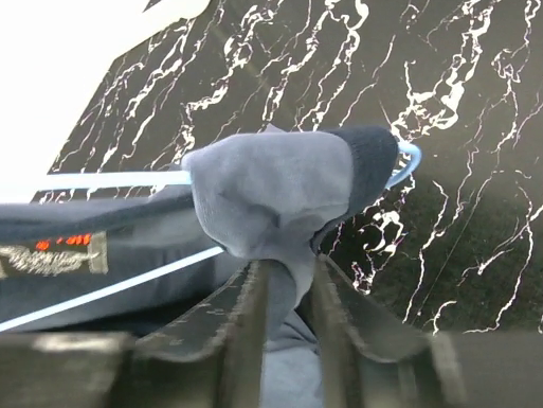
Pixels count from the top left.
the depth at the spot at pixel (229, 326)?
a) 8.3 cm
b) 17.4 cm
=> a
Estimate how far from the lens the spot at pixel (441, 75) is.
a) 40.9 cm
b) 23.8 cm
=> a
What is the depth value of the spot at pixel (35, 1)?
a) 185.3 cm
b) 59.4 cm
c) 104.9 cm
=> b
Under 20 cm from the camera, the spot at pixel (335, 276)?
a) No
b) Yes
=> b
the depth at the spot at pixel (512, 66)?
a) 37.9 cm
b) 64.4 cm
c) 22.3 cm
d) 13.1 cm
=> a
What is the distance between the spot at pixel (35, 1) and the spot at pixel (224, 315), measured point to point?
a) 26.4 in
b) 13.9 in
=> a
